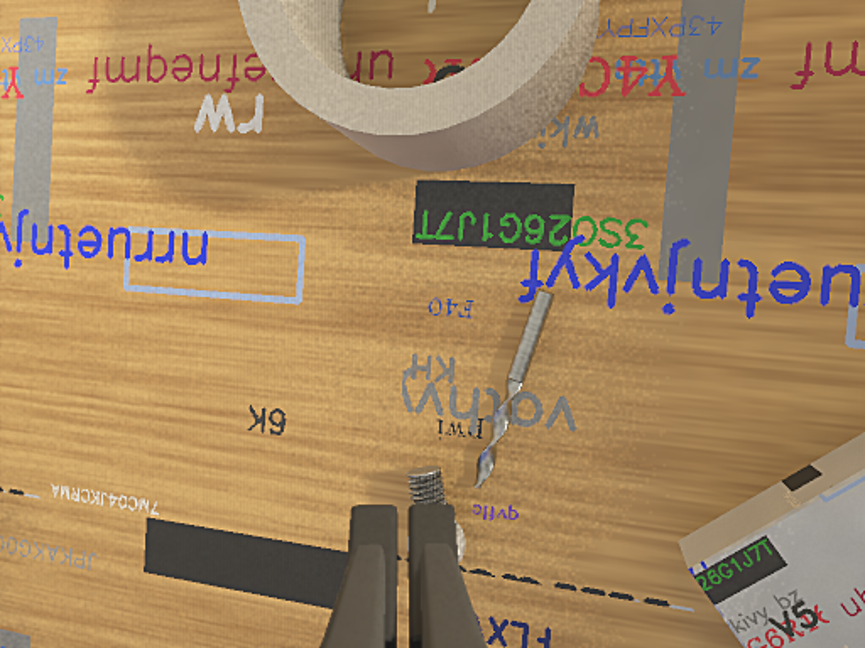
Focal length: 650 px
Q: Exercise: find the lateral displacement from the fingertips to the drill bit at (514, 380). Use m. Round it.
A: Estimate: 0.04 m to the right.
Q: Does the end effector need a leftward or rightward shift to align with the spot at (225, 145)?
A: Going by the photo, left.
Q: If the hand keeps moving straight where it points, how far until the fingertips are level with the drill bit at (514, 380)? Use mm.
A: Roughly 88 mm ahead of the tips.
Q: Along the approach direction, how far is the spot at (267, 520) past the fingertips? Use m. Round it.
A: Approximately 0.08 m.
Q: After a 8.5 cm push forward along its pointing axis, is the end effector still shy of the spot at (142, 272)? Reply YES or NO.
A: YES
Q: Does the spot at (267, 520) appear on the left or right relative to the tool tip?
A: It's left for the spot at (267, 520).
